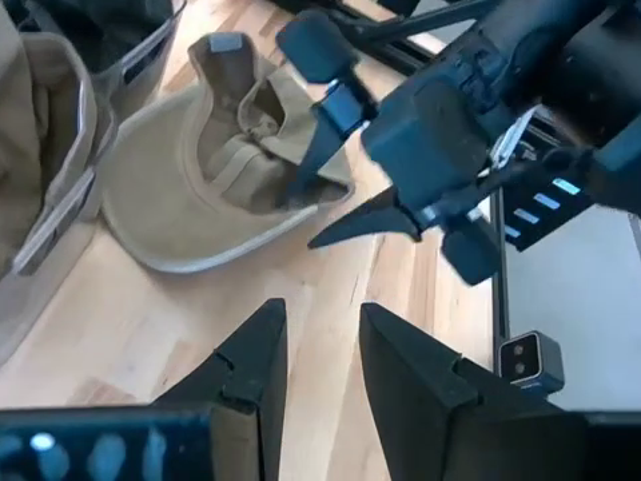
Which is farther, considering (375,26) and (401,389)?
(375,26)

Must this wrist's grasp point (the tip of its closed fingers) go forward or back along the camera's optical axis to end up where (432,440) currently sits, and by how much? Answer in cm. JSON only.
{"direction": "back", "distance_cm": 4.1}

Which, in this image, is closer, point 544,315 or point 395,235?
point 395,235

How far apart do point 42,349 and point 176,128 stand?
0.774ft

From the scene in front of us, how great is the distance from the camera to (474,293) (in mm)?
490

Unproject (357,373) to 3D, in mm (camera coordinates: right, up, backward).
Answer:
(32, -118, -386)

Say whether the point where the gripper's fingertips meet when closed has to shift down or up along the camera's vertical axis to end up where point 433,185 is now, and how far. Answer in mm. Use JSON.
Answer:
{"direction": "up", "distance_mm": 49}

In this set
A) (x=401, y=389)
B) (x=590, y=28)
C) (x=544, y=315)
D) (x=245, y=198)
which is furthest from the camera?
(x=544, y=315)

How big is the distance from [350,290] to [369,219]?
0.155 metres

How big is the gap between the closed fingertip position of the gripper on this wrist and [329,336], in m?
0.292

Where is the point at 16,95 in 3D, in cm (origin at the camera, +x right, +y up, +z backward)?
(-17.1, 8.2, -23.0)

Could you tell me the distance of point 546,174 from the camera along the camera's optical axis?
0.221 meters

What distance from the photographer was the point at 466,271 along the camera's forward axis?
0.936 ft

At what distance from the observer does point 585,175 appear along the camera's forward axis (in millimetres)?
205

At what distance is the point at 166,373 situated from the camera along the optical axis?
0.307 m

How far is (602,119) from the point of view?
20.5cm

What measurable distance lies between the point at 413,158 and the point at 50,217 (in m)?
0.208

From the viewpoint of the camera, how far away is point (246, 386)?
0.063 m

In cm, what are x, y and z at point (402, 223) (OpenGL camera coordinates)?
(5.1, 1.0, -27.7)

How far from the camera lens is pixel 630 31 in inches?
8.10

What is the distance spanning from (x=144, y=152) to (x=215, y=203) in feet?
0.261

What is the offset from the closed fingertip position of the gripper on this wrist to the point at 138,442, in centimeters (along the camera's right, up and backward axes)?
(-1.7, 0.3, 7.5)

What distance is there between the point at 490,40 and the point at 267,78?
248 mm

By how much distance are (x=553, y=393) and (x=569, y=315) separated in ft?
5.967

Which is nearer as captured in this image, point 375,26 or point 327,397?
point 327,397

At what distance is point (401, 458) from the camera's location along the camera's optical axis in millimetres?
81

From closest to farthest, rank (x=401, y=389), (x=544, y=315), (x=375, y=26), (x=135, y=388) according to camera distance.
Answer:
(x=401, y=389), (x=135, y=388), (x=375, y=26), (x=544, y=315)
